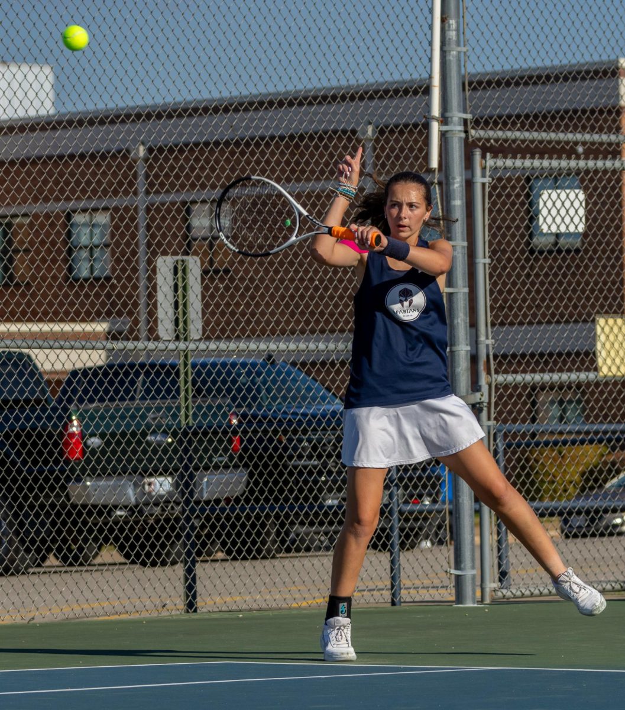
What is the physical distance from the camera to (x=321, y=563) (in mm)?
24879

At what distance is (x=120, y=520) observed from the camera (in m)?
23.1

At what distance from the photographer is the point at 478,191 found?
17000 millimetres

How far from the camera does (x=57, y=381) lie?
27.7 m

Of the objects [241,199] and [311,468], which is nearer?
[241,199]

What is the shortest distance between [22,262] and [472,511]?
44.7 meters

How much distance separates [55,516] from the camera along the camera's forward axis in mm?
22630

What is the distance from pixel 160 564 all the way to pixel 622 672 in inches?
527

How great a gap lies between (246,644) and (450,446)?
1979mm

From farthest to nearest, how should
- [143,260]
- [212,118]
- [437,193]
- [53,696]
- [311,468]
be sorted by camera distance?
[143,260] → [212,118] → [311,468] → [437,193] → [53,696]

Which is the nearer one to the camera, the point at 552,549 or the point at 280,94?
the point at 552,549

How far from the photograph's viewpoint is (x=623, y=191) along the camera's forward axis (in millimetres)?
49107

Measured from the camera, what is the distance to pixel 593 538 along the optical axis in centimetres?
2310

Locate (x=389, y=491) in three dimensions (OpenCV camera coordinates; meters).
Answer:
(0.46, 0.81, 18.04)

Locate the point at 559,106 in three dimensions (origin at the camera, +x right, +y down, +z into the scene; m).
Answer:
(4.04, -4.06, 49.88)

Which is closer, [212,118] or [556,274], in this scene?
[212,118]

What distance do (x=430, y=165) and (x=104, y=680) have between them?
5.60 meters

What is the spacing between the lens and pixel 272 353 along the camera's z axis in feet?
59.0

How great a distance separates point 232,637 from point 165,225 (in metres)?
41.9

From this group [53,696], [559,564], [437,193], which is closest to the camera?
[53,696]

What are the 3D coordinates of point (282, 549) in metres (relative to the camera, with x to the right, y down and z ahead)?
(-0.22, 1.45, 22.60)

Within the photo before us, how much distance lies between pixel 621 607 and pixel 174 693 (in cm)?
619

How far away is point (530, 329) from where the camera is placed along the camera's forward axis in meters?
57.2
